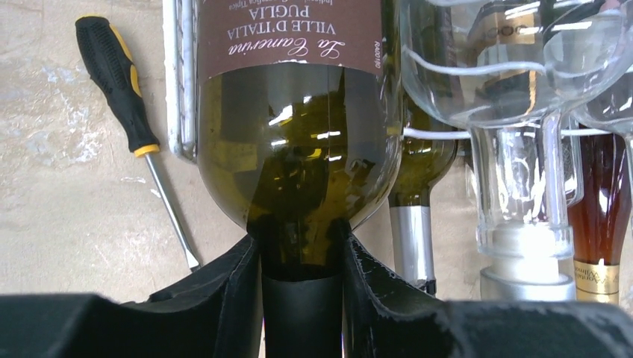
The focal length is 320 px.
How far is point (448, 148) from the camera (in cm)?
22.4
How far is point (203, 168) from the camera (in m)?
0.10
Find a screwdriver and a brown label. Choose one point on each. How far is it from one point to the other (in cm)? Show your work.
Screwdriver: pixel (106, 56), depth ≈ 21.9 cm
Brown label: pixel (256, 33), depth ≈ 8.6 cm
Difference across the image ≈ 13.8 cm
Depth difference = 21.9 − 8.6 = 13.3 cm
Distance = √(difference across the image² + depth difference²) = √(13.8² + 13.3²) = 19.2 cm
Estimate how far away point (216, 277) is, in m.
0.09
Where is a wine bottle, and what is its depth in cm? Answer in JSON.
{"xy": [599, 215], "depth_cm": 26.5}
